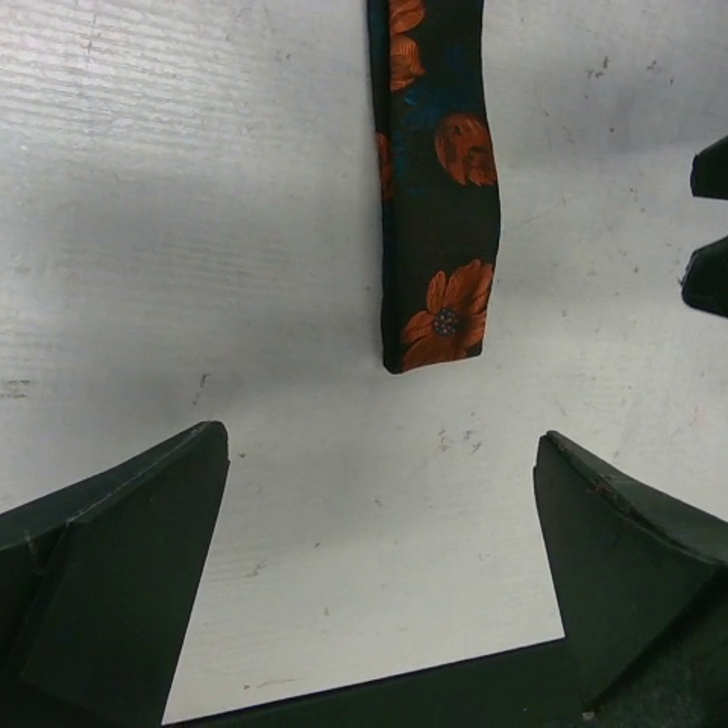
Query: In which lateral direction, left or right, does the fabric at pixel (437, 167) sit relative to the gripper? Tell me briefly.
Result: Measured against the claw, the fabric lies right.
Query: How far does the TCP still need to travel forward to reach the level of the fabric, in centimetres? Use a full sentence.
Result: The forward distance from the fingertips along the gripper's pointing direction to the fabric is 7.8 cm.
